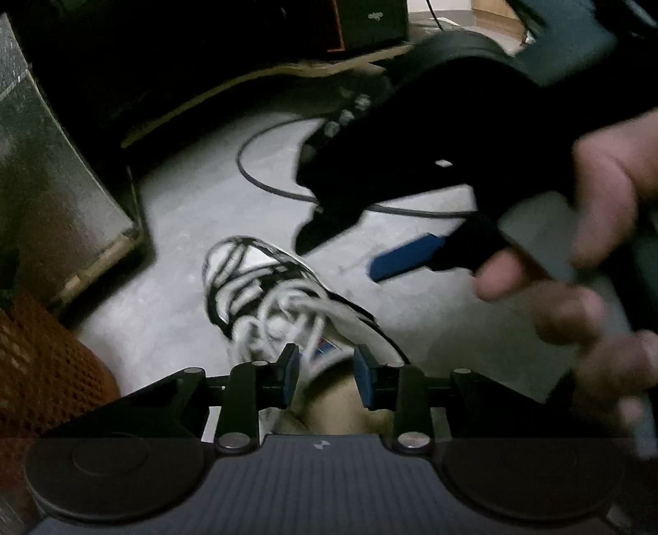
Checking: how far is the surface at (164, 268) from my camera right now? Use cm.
Maybe 39.0 centimeters.
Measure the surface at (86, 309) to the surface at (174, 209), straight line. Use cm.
Approximately 22.4 centimeters.
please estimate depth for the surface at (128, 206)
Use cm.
It's about 35.8 centimeters away.
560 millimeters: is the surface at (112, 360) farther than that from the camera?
No
